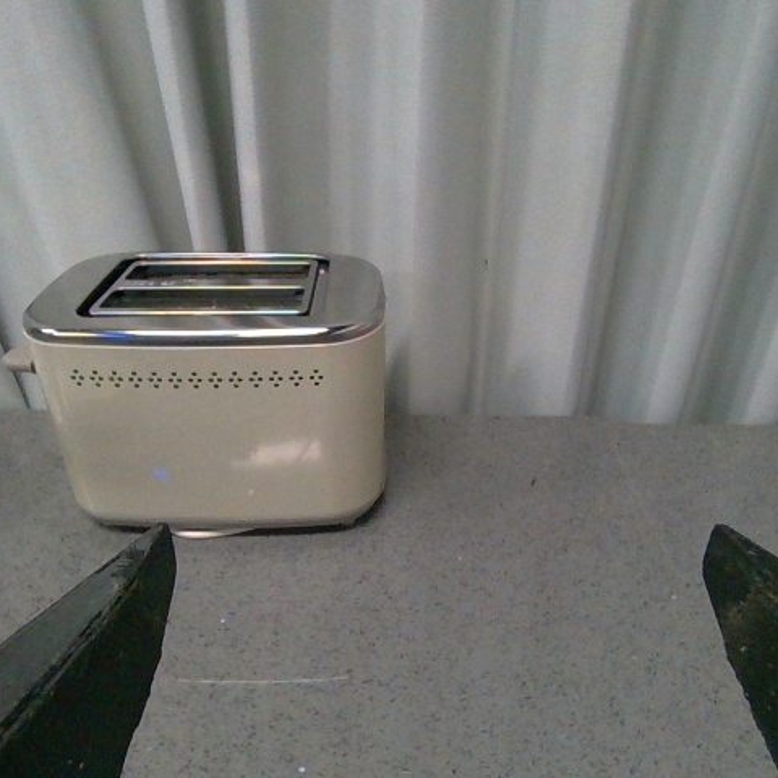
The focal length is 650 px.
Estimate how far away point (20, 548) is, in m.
0.497
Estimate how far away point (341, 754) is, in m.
0.355
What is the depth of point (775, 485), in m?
0.563
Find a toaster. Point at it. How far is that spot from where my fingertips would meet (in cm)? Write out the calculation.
Where the fingertips would meet: pixel (424, 542), depth ≈ 10.0 cm
Toaster: pixel (213, 381), depth ≈ 42.4 cm
Forward = object depth - fingertip depth = 42.4 - 10.0 = 32.4 cm
Right of the fingertips ≈ -11.3 cm
Down from the fingertips ≈ -3.3 cm
Total distance = sqrt(forward^2 + right^2 + down^2) = sqrt(32.4^2 + (-11.3)^2 + (-3.3)^2) = 34.5 cm
